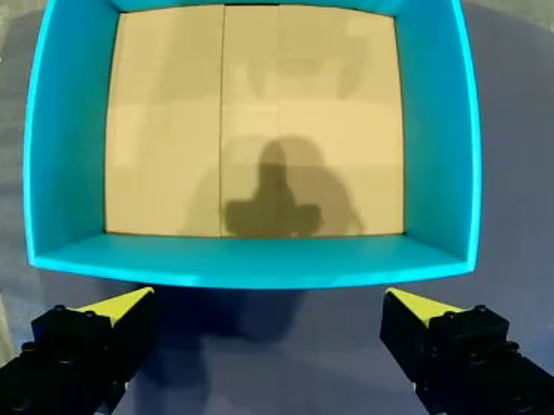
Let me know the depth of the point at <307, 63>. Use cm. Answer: About 33.0 centimetres from the camera.
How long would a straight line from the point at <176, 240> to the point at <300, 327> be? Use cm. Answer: approx 17.9 centimetres
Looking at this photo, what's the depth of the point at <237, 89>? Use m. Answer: That's 0.332 metres.
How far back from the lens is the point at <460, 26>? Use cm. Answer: Approximately 19.7 centimetres.
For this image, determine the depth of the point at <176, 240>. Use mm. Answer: 328 millimetres, roughly.
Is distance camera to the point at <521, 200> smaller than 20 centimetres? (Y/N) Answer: N
